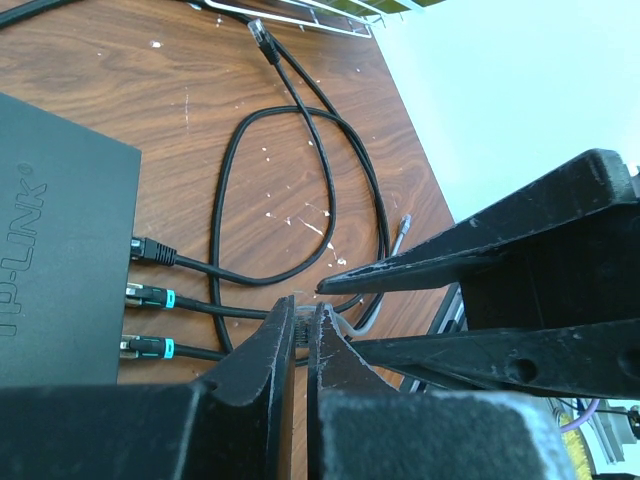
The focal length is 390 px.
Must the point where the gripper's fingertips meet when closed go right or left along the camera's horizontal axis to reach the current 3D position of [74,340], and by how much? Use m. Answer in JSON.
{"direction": "left", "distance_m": 0.110}

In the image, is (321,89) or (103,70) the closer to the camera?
(103,70)

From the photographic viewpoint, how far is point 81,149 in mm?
208

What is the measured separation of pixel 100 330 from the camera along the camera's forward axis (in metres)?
0.190

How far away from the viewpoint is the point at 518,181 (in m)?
0.742

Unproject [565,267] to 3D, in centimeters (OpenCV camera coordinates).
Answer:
(8.9, 0.9, 14.3)

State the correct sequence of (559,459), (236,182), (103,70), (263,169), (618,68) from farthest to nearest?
(618,68)
(263,169)
(236,182)
(103,70)
(559,459)

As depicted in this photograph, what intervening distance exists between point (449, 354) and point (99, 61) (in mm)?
282

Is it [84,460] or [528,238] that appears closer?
[84,460]

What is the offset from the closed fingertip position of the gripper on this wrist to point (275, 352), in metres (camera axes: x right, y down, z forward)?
(-0.004, 0.002, -0.052)

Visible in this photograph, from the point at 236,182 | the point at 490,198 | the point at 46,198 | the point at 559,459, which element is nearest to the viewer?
the point at 559,459

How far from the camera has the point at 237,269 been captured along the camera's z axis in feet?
0.989

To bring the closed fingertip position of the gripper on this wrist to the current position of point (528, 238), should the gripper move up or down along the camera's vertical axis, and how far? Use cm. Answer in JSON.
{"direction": "up", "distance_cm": 2.6}

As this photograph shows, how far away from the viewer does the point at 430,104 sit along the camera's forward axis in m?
0.768

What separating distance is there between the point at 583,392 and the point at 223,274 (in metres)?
0.260

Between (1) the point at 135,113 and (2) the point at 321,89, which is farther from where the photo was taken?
(2) the point at 321,89

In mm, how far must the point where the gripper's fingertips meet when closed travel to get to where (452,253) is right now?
62

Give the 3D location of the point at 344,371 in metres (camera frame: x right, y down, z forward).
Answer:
(0.004, 0.027, 0.081)

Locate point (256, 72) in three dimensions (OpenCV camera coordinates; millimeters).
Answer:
(-71, -173, 394)

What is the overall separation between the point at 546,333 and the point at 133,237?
8.31 inches

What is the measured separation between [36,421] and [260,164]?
34.1 cm

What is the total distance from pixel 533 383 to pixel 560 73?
702mm

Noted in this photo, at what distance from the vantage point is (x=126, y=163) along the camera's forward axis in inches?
8.93

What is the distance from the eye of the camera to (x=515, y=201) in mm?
144

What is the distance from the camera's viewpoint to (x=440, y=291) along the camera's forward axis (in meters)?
0.605

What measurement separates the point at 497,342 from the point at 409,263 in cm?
4.5

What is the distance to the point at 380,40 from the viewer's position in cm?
74.4
